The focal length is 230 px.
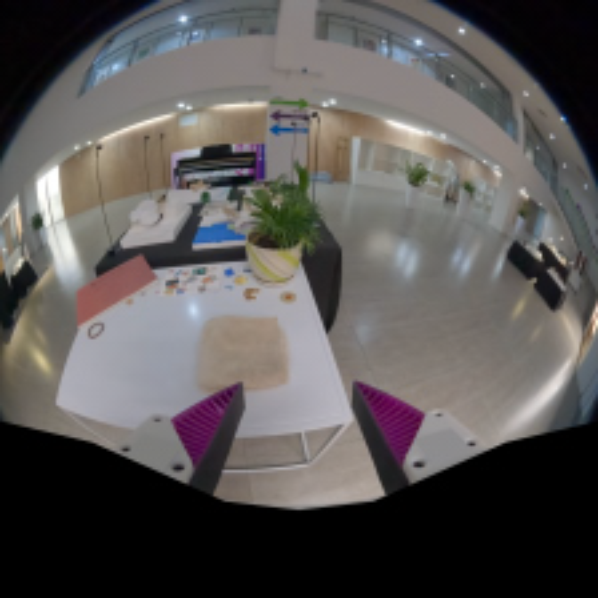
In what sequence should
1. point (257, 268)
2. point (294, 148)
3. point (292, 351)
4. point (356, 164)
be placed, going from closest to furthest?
1. point (292, 351)
2. point (257, 268)
3. point (294, 148)
4. point (356, 164)

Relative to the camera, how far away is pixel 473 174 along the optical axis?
18.291 ft

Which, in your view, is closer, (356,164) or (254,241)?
(254,241)

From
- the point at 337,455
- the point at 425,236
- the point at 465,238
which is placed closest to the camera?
the point at 337,455

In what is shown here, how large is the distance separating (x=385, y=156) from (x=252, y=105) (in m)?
3.63

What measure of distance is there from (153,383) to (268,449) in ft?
2.77

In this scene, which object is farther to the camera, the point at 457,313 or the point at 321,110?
the point at 321,110

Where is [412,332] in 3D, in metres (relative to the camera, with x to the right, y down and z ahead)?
(0.941, 0.285, 1.775)

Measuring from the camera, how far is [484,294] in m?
2.30

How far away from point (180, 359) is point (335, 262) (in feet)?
2.54

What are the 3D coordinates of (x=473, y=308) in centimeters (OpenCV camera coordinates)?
(195.9, 11.5, 207.9)

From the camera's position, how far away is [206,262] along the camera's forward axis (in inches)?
37.16

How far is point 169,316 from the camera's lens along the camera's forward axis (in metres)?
0.61

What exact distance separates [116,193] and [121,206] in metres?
0.81

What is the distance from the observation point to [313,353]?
56.5 centimetres

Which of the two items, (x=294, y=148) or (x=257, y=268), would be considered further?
(x=294, y=148)

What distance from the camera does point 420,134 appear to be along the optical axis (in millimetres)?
4731

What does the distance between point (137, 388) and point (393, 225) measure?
3.97 m

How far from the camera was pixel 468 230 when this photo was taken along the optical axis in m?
4.18

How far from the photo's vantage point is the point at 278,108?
8.543 ft

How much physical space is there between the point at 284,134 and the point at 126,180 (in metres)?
4.30

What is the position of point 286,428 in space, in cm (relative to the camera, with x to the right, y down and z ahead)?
(-2.5, 26.0, 41.5)

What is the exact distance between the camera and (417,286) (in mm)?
2272
